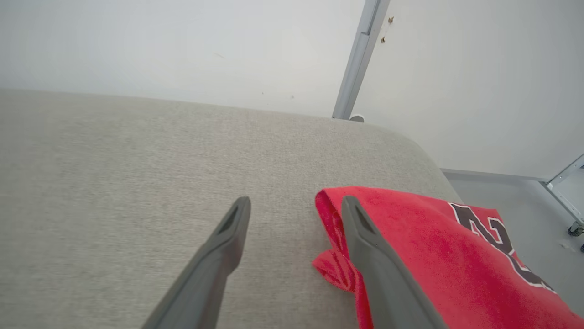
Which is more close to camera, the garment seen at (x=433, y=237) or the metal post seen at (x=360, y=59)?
garment
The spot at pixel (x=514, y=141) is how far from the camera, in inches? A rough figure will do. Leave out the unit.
29
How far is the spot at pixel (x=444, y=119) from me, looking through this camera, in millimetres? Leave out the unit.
648
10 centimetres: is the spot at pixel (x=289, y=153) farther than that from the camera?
yes
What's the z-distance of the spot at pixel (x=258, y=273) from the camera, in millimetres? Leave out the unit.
164
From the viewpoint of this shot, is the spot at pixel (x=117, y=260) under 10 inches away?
yes
